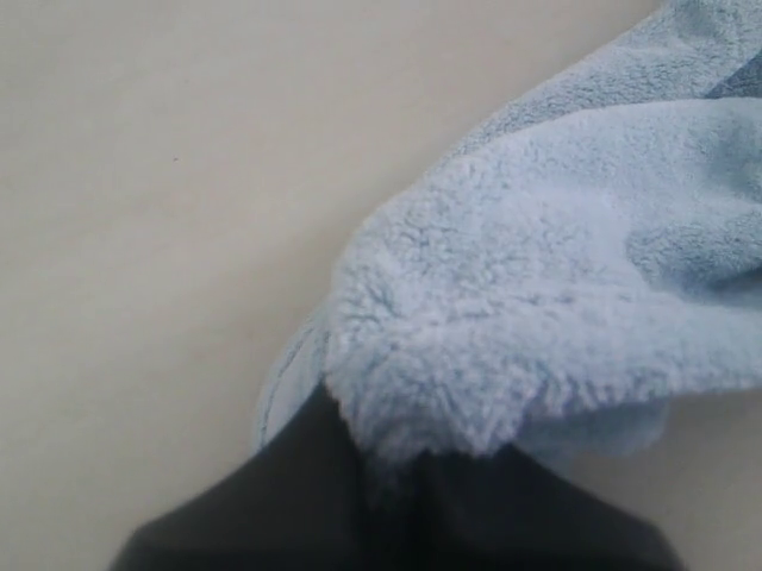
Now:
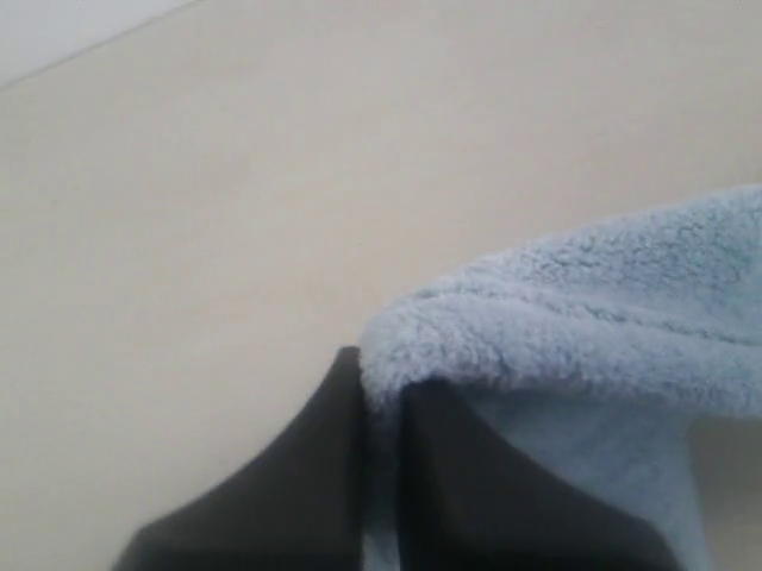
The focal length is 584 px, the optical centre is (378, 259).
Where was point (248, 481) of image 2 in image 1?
on the gripper
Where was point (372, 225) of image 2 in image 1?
[219, 119]
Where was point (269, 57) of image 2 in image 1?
out of view
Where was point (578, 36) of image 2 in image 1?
out of view
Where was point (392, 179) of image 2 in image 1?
[235, 61]
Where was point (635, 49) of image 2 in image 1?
out of view
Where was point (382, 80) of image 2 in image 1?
out of view
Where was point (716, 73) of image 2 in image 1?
out of view
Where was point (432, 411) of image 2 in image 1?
on the gripper
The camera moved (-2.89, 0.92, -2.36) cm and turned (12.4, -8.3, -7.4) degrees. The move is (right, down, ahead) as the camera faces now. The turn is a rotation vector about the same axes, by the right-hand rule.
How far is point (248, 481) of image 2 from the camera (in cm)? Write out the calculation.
Match in image 1: it moves with the camera, so can't triangulate
Estimated depth: about 6.8 cm
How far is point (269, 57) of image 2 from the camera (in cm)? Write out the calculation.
Match in image 1: out of view, so can't triangulate
Estimated depth: about 46.0 cm
